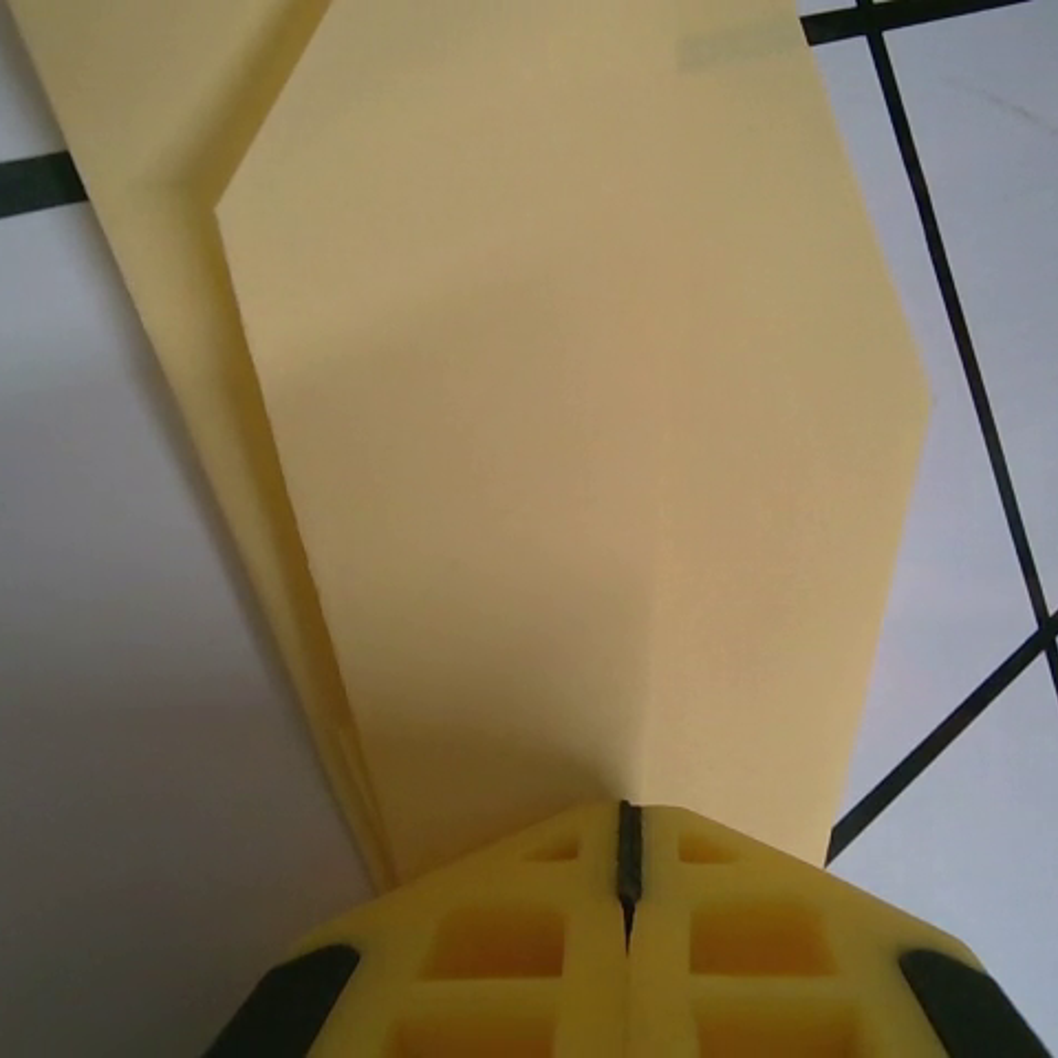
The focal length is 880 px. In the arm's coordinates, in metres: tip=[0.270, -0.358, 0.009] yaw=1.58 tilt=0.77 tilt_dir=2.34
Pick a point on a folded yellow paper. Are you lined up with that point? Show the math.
Folded yellow paper: pixel (578, 441)
Spot straight below the gripper: (617, 846)
Error right in the image ≈ -0.007 m
Error up in the image ≈ 0.044 m
Image right, in the arm's axes = (cos(yaw), sin(yaw)) = (cos(1.58), sin(1.58)) = (-0.009, 1.000)
Image up, in the arm's axes = (-sin(yaw), cos(yaw)) = (-1.000, -0.009)
Move = error right · image right + error up · image up = -0.007 · (-0.009, 1.000) + 0.044 · (-1.000, -0.009) = (-0.044, -0.007) m
Target = tip + move = (0.270, -0.358) + (-0.044, -0.007) = (0.226, -0.365) m
Distance to move = √((-0.044)² + (-0.007)²) = 0.045 m
Lined up (within 0.02 m)? 0.045 ≥ 0.02, so no
